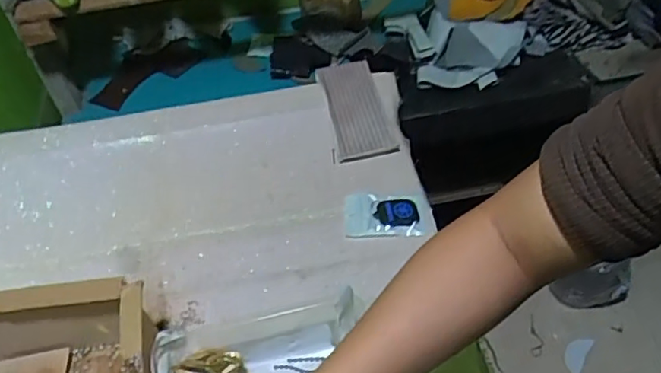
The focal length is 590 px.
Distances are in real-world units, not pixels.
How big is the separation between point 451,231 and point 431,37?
2.325ft

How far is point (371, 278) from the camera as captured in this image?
2.145 feet

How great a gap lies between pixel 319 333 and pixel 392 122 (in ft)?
1.098

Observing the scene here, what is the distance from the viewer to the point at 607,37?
104.0 centimetres

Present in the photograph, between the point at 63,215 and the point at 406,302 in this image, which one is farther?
the point at 63,215

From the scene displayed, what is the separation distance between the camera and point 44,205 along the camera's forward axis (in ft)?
2.489

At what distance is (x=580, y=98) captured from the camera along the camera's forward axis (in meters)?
1.007

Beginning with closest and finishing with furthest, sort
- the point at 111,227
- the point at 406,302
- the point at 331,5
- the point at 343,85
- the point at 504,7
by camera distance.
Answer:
the point at 406,302
the point at 111,227
the point at 343,85
the point at 504,7
the point at 331,5

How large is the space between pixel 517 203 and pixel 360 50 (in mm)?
740

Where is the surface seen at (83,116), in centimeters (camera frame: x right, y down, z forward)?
(-45.0, -12.8, 107.1)

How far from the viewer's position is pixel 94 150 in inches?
31.71

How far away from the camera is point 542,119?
1.023 m

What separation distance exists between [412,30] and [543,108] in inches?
10.96

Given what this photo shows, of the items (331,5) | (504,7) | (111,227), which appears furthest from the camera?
(331,5)

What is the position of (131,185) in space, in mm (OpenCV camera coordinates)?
(-262, -2, 777)

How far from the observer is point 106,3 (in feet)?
2.934

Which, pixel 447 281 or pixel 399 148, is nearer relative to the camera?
pixel 447 281

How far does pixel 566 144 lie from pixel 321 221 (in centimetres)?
41.1

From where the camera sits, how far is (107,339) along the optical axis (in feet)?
2.010

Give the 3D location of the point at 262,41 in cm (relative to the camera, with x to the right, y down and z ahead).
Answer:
(-13.3, -28.3, 115.2)

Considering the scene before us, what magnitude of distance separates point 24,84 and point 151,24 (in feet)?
1.088

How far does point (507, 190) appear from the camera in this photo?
15.18 inches

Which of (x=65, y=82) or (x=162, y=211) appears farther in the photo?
(x=65, y=82)
